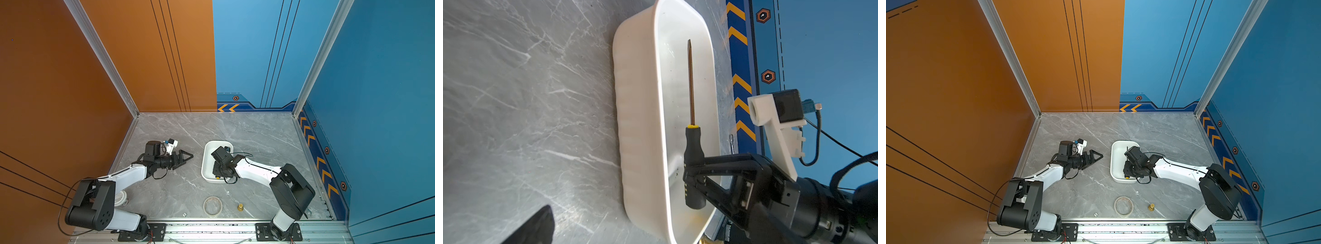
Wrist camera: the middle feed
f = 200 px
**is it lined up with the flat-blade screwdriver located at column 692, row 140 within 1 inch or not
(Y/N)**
N

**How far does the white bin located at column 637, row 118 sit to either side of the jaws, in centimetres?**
Close to 1.5 centimetres left.

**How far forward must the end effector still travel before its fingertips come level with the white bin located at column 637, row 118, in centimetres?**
10.1 centimetres in the pointing direction.

